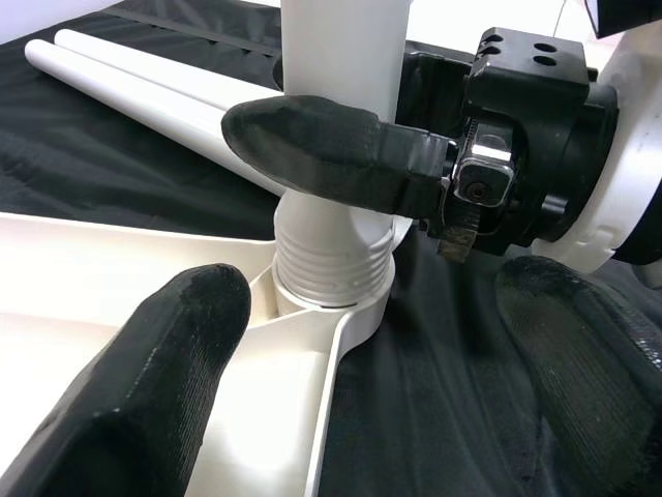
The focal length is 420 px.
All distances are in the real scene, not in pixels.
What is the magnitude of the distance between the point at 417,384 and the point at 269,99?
0.477ft

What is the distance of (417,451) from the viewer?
0.17 m

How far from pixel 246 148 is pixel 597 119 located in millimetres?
88

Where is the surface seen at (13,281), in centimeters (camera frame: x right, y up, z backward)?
(-17.0, -1.6, -22.1)

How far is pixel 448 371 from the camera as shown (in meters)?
0.20

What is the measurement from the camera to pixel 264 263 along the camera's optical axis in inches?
8.49

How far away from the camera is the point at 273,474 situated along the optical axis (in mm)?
163

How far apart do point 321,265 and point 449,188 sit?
0.08 meters

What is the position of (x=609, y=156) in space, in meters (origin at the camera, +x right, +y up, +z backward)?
(0.067, 0.023, -0.102)

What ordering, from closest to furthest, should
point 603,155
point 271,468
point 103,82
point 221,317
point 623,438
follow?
1. point 623,438
2. point 221,317
3. point 603,155
4. point 271,468
5. point 103,82

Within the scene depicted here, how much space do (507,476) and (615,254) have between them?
10.1cm

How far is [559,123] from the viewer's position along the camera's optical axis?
10.1 cm

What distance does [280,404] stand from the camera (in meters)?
0.18

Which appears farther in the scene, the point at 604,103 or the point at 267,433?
the point at 267,433

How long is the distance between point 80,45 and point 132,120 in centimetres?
10.7

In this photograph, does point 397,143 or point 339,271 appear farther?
point 339,271

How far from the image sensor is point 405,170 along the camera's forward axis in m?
0.10

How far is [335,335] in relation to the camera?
176mm

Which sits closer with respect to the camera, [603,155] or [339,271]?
[603,155]

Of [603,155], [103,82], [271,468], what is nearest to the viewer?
[603,155]

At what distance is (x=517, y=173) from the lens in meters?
0.11

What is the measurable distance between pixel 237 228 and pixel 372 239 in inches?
4.69

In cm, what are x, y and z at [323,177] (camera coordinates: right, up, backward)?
(-0.3, 1.8, -10.4)
